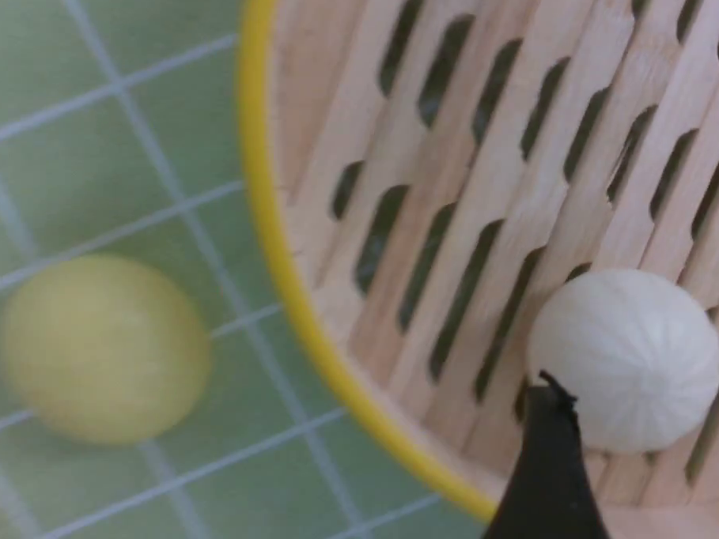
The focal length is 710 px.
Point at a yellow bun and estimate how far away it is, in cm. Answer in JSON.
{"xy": [100, 336], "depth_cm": 19.5}
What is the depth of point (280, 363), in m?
0.233
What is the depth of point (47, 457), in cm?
23.0
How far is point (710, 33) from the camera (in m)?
0.210
